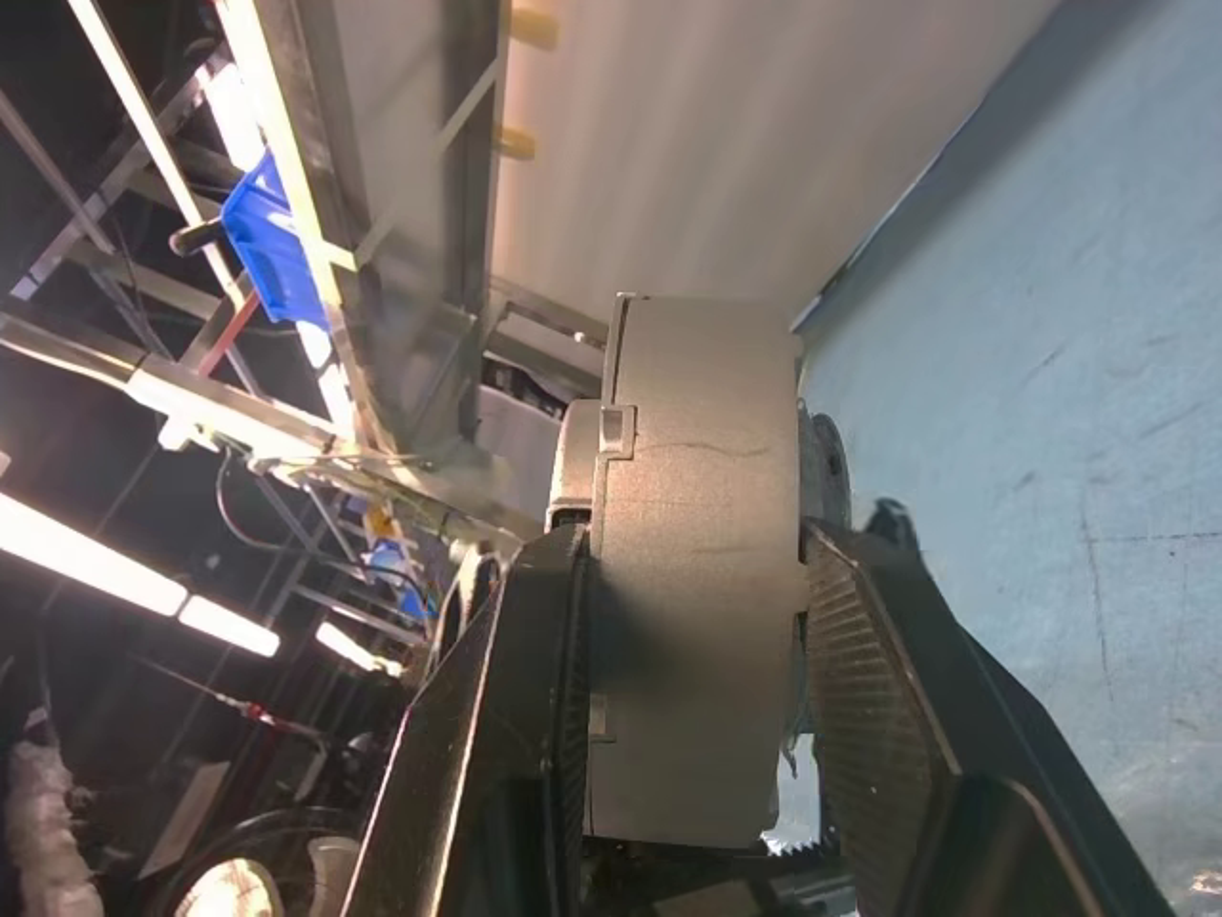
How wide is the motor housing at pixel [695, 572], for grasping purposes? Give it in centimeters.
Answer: ~2.5 cm
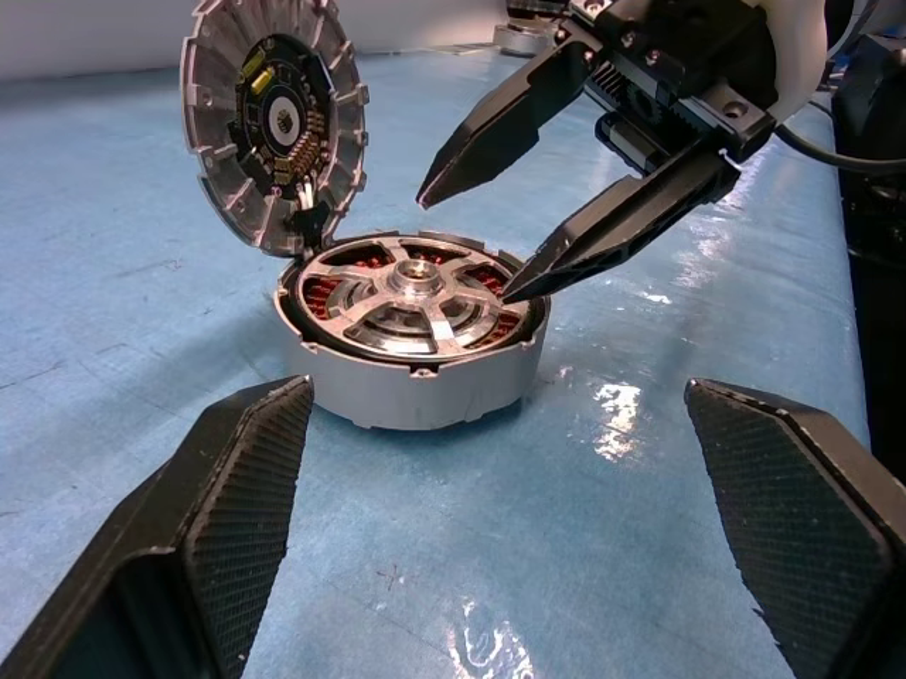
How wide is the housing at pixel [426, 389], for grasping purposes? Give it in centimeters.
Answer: ~7.9 cm
